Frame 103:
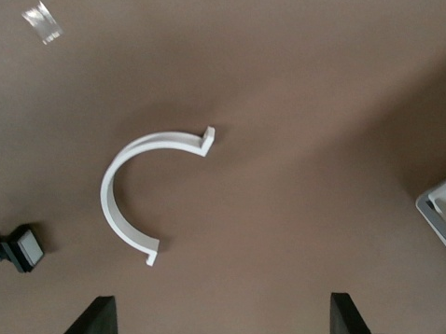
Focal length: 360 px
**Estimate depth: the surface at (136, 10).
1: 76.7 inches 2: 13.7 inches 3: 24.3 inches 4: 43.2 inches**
2

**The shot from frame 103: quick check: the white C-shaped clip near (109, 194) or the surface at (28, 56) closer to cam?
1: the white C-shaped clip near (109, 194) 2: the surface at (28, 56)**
2

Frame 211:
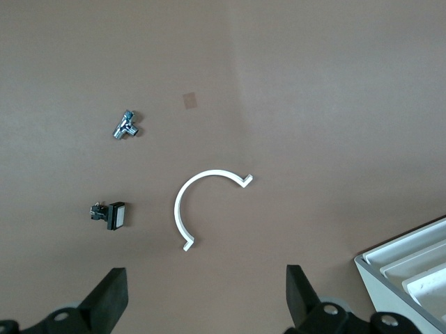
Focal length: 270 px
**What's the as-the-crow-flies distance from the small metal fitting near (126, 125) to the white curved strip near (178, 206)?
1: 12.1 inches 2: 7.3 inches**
2

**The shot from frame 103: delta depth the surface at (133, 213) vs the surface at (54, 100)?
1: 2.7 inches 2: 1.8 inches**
1

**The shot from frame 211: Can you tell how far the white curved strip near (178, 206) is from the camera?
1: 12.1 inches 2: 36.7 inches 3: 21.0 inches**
3

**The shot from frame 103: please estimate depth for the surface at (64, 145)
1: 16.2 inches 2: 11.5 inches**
1

